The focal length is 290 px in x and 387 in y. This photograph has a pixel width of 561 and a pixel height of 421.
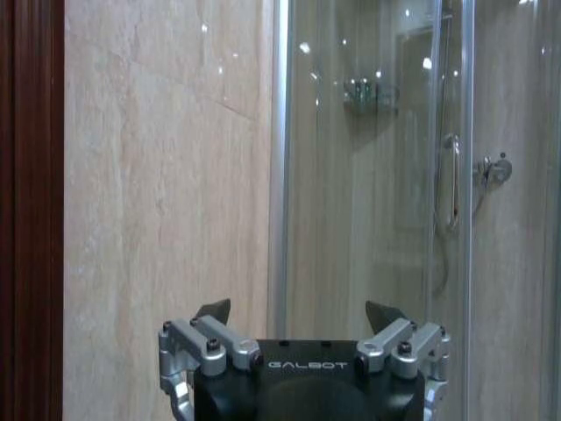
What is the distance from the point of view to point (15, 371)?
0.306 metres

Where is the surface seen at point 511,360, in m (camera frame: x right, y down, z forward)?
(0.995, 0.494, 1.247)

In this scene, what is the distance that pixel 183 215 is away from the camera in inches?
20.63

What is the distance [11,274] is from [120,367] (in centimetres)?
17.8

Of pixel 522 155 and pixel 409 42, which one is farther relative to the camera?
pixel 522 155

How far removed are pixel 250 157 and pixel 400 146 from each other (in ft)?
1.176

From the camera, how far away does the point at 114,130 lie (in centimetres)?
40.8

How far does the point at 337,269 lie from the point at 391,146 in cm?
26.2

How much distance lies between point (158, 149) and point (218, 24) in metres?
0.261

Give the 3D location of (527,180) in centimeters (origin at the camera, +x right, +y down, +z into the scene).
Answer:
(104.8, -9.9, 123.1)

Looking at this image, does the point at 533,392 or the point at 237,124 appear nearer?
the point at 237,124

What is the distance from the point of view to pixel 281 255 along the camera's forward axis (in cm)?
78.0

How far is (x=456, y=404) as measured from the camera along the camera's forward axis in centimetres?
62.2

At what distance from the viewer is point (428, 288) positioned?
2.073ft

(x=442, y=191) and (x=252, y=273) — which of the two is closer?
(x=442, y=191)

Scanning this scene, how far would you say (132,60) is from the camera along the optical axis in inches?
16.95

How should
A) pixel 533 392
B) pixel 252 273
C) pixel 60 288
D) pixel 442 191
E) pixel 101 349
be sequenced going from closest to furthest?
pixel 60 288
pixel 101 349
pixel 442 191
pixel 252 273
pixel 533 392

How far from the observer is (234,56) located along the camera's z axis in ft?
2.120

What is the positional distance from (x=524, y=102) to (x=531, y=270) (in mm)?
549

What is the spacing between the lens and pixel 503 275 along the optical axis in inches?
49.78

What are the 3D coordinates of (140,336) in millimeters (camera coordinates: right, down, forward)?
(-232, 150, 451)

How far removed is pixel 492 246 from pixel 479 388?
1.613 feet

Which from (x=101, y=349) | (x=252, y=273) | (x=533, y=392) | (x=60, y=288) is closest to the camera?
(x=60, y=288)
